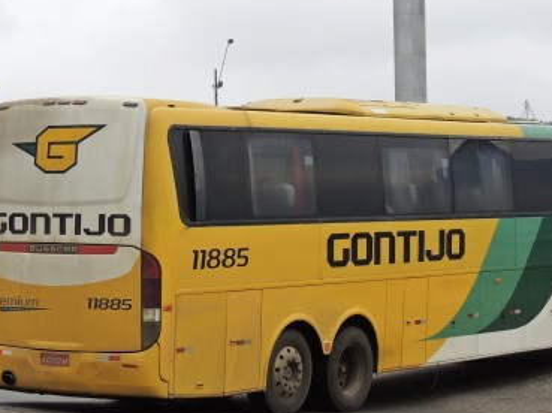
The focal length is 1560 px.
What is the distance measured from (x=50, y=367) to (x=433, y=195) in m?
5.34

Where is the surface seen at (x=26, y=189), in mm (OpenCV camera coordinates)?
(-2417, -168, 15186)

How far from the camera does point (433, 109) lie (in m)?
18.7

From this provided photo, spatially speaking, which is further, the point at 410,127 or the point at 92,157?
the point at 410,127

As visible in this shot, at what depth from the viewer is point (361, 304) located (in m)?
16.9

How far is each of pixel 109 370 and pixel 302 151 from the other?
3240 millimetres

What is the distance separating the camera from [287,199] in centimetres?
1593

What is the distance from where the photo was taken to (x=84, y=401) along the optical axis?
1696cm

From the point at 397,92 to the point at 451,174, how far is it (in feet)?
57.9

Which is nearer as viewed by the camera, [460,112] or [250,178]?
[250,178]

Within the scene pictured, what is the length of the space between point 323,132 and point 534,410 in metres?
4.05

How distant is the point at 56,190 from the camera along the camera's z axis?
1495cm

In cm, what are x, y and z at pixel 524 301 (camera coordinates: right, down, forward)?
(317, 121, 1988)

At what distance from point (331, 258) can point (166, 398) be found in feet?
8.98

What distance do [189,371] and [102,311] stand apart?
981 millimetres

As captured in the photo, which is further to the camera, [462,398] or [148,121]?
[462,398]

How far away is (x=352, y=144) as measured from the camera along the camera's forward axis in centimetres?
1688

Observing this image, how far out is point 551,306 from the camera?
2047cm

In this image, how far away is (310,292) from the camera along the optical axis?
52.9 feet

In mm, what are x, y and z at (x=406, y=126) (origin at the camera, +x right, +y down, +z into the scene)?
(1490, -916, 17816)

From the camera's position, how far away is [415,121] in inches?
710
